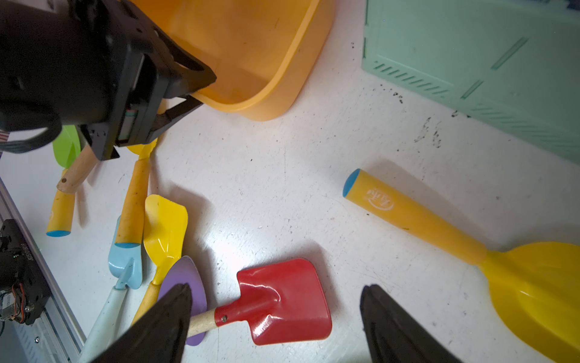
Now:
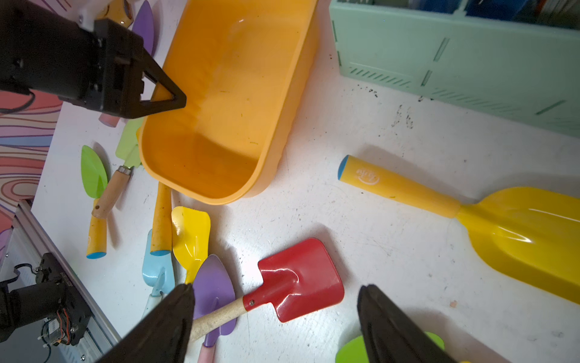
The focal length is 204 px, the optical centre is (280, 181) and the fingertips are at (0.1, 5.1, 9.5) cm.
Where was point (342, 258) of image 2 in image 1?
[334, 285]
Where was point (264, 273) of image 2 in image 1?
[242, 287]
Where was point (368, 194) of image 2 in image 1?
[375, 217]
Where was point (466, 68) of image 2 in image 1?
[532, 84]
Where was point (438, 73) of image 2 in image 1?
[490, 86]
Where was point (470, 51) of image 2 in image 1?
[550, 61]
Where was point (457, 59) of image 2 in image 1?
[525, 70]
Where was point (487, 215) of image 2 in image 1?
[516, 269]
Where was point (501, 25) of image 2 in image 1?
out of view
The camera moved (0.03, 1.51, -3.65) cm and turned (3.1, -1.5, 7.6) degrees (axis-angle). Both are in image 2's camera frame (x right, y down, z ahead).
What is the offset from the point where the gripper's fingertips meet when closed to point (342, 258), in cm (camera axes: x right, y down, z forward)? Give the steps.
Match in image 1: (334, 285)
Lens distortion: small
Without the rotation = (334, 285) rotated by (-3.1, 1.5, -7.6) degrees = (356, 291)
Parallax in y = 291 - 258 = 33 px
Pixels from centre = 291 - 181 = 110 px
Depth = (focal length * move down - pixels from centre * move ahead) / parallax = (204 * 1.51 - 110 * (-3.65)) / 33 = (308.04 - (-401.5)) / 33 = 709.54 / 33 = 21.5 cm
Right of the camera ~ 6.5 cm
Down from the camera ~ 7.6 cm
Offset = (right, down, depth) - fingertips = (6.5, 7.6, 21.5) - (0.1, 5.1, 9.5) = (6.4, 2.5, 12.0) cm
Is that point where the fingertips would close? no
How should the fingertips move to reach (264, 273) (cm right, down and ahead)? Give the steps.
Match in image 1: (242, 287)
Lens distortion: small
Without the rotation = (242, 287) rotated by (-3.1, 1.5, -7.6) degrees = (262, 305)
Parallax in y = 305 - 273 = 32 px
Pixels from centre = 305 - 181 = 124 px
Depth = (focal length * move down - pixels from centre * move ahead) / parallax = (204 * 1.51 - 124 * (-3.65)) / 32 = (308.04 - (-452.6)) / 32 = 760.64 / 32 = 23.8 cm
Right of the camera ~ -1.9 cm
Down from the camera ~ 10.1 cm
Offset = (right, down, depth) - fingertips = (-1.9, 10.1, 23.8) - (0.1, 5.1, 9.5) = (-2.0, 5.0, 14.3) cm
Is that point where the fingertips would close? no
